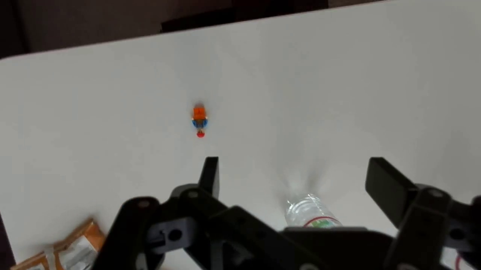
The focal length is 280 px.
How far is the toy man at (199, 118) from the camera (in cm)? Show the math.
True span ≈ 4.7 cm
Endpoints: (199, 106), (199, 137)
Apparent span = 137 - 106 = 31 px
Distance = focal length * true span / apparent span = 280 * 4.7 / 31 = 42.5 cm
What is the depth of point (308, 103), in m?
0.423
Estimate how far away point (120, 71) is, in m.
0.406
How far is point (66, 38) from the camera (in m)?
1.213
